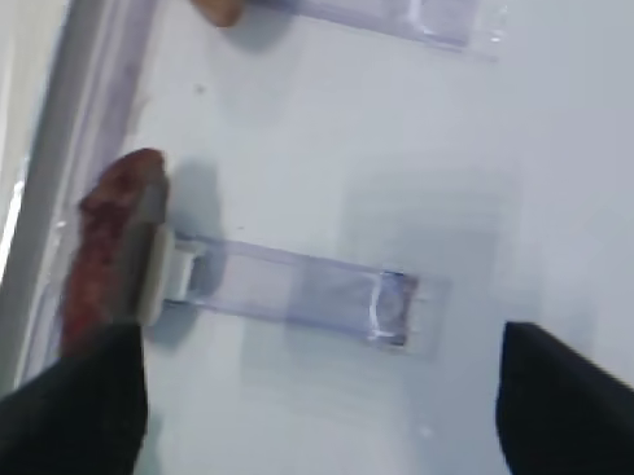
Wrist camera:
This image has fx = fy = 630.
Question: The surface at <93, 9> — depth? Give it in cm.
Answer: 29.2 centimeters or so.

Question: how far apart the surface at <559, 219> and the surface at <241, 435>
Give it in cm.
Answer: Best guess: 18.6 centimeters.

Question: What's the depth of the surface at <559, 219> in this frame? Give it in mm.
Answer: Somewhere near 312 millimeters.

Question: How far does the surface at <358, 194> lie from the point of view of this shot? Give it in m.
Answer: Somewhere near 0.305 meters.

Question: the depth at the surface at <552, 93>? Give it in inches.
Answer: About 12.3 inches.

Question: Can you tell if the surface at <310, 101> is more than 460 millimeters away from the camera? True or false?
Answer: False.

